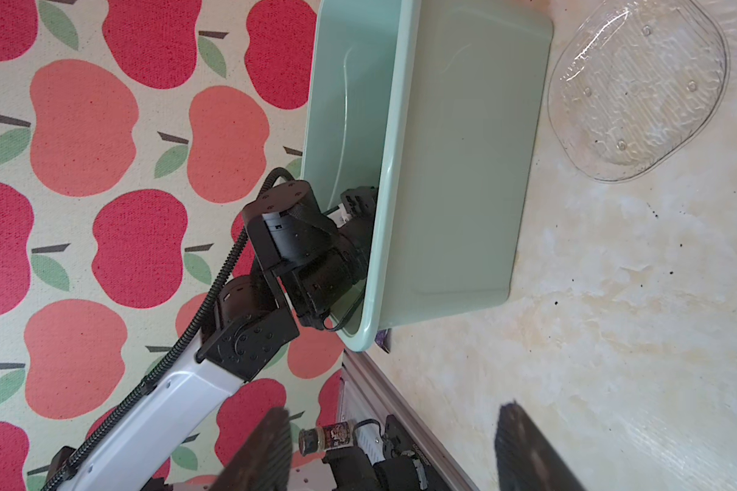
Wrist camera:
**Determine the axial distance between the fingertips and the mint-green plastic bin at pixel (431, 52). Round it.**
About 30 cm.

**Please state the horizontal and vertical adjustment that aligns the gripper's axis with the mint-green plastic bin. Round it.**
Right: 4 cm, then up: 3 cm.

